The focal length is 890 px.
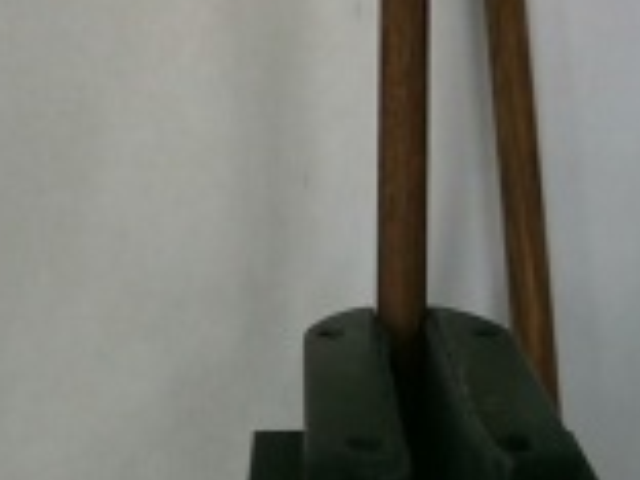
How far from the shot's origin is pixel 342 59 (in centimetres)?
13.1

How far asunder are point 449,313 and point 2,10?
0.081m

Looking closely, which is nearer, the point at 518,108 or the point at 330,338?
the point at 330,338

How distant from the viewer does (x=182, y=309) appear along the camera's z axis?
0.425ft

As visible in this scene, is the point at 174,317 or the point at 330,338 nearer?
the point at 330,338

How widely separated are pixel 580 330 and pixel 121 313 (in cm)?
6.7

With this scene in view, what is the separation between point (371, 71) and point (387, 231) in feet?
0.125

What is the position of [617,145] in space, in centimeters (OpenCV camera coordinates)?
(4.3, -1.3, 12.8)

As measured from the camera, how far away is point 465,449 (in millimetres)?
79

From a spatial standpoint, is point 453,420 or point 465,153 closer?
point 453,420

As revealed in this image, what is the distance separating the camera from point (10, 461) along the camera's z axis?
5.09 inches

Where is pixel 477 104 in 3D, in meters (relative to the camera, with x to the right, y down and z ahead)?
(0.023, -0.019, 0.129)

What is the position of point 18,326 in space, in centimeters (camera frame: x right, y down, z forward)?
(-4.4, 1.3, 13.1)

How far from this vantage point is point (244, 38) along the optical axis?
131 millimetres

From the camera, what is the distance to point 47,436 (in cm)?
12.9

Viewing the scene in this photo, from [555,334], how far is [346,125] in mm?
43

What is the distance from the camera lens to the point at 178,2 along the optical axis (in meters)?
0.132

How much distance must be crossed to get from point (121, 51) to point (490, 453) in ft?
0.280

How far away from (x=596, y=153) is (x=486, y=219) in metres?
0.018

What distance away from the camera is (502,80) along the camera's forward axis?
0.418 ft

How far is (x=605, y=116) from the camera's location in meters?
0.129
